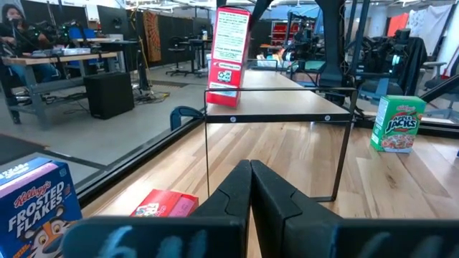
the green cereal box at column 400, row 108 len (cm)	12.7
